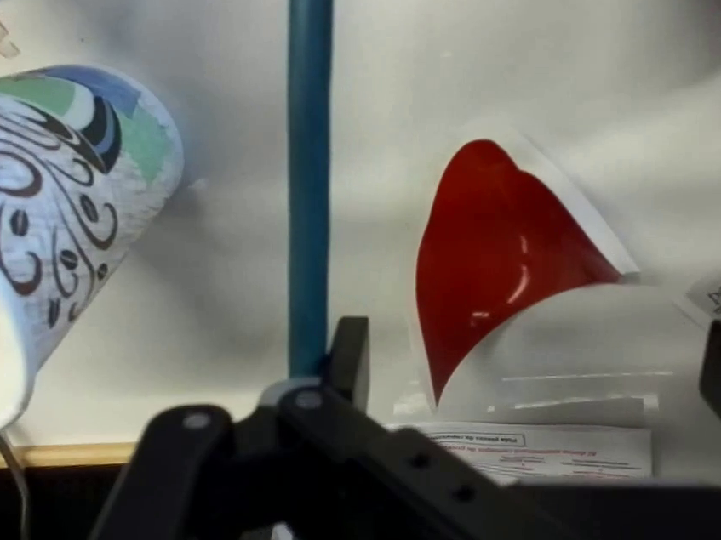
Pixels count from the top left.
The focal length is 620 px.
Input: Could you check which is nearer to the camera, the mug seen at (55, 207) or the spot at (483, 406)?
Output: the mug seen at (55, 207)
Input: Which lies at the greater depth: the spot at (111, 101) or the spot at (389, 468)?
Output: the spot at (111, 101)
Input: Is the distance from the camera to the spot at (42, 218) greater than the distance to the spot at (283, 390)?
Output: yes
